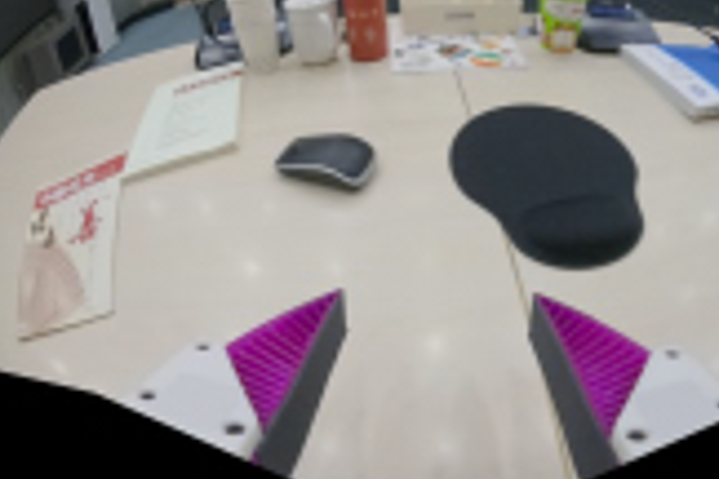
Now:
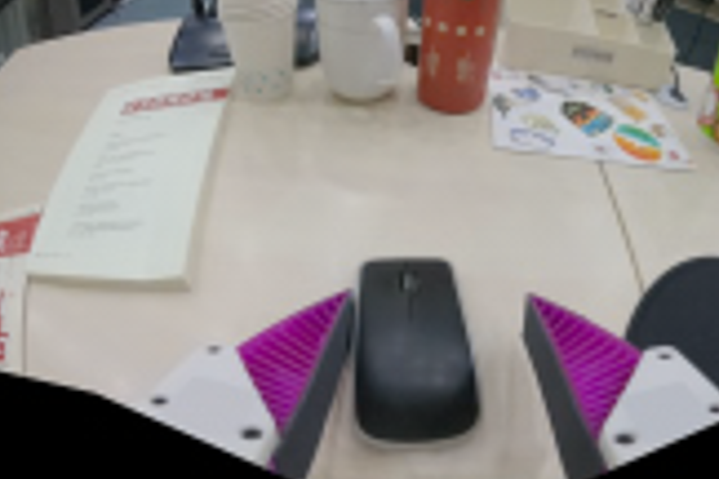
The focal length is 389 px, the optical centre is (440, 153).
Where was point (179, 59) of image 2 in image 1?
[204, 61]
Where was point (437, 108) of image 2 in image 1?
[361, 60]
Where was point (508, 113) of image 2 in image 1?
[402, 56]
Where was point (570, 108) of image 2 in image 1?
[443, 49]
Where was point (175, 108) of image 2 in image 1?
[210, 84]
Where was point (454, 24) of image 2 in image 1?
[359, 12]
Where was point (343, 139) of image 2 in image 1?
[311, 82]
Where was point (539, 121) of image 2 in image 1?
[420, 58]
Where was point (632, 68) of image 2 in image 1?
[490, 19]
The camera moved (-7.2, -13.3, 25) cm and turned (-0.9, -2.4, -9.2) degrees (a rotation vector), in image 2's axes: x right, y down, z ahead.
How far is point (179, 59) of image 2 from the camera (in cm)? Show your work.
Match in image 1: (204, 61)
Lens distortion: too large to triangulate
Estimated depth ~ 36.7 cm
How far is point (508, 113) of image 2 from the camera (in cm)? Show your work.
Match in image 1: (402, 56)
Lens distortion: small
Corrected for the turn = (402, 56) rotated by (0.9, 2.4, 9.2) degrees = (435, 46)
Disparity in x = 435 - 508 = -73 px
Pixels from centre = 435 - 440 = -5 px
Depth = (focal length * move right - pixels from centre * move ahead) / disparity = (389 * (-7.2) - (-5) * 25) / (-73) = (-2800.8 - (-125)) / (-73) = -2675.8 / (-73) = 36.7 cm
